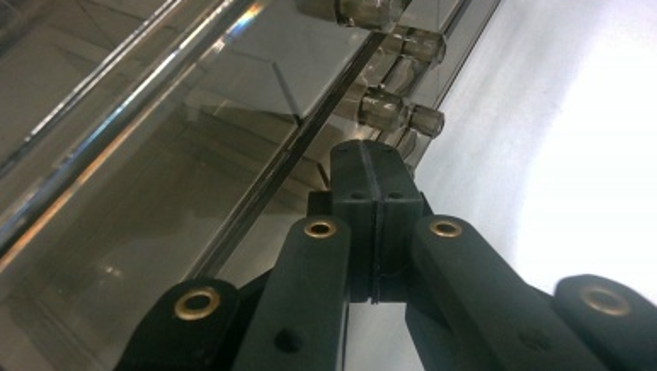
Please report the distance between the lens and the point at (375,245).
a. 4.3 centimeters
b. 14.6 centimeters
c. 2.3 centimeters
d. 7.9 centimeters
d. 7.9 centimeters
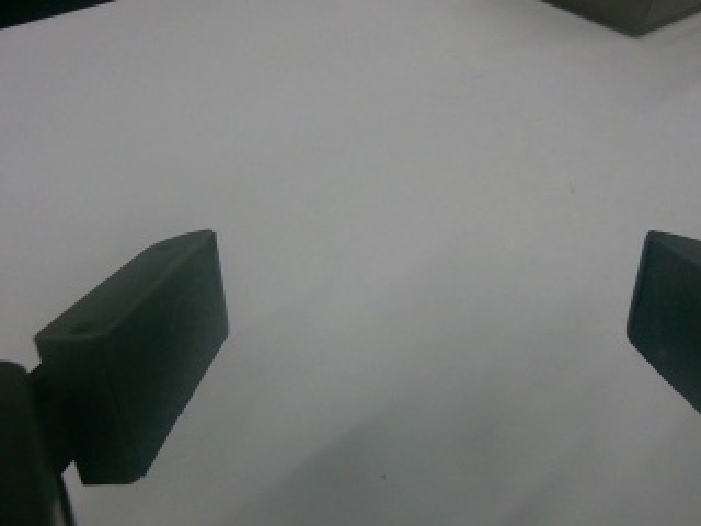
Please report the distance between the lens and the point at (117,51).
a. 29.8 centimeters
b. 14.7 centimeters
a. 29.8 centimeters
